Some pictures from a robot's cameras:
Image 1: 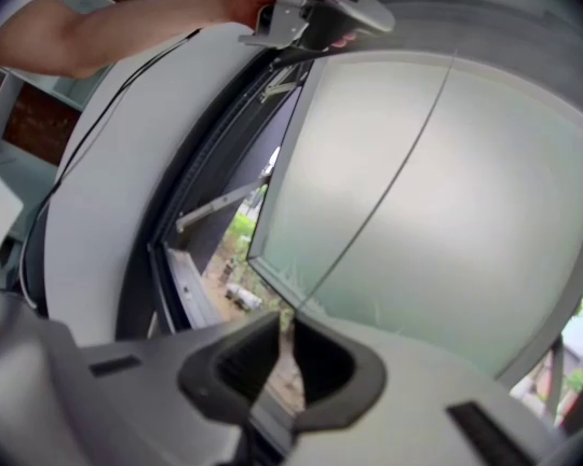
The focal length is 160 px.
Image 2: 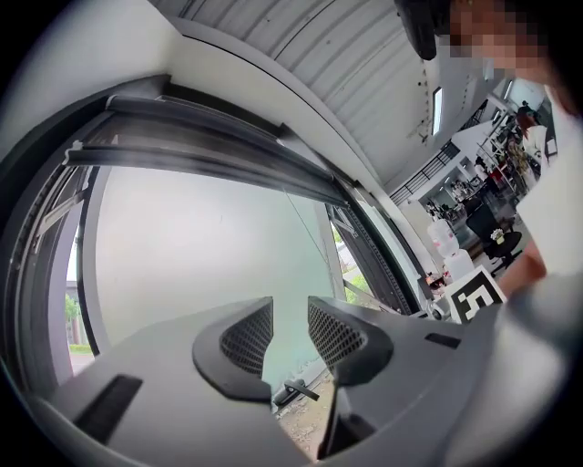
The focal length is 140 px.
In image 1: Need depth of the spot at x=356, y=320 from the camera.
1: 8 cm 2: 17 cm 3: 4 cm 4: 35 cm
4
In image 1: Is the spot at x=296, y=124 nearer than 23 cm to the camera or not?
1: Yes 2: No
2
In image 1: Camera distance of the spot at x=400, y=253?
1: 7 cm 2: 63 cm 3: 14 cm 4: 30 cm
4
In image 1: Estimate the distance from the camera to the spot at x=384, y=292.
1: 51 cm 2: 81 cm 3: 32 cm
3
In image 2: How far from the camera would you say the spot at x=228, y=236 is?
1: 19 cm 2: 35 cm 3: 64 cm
2
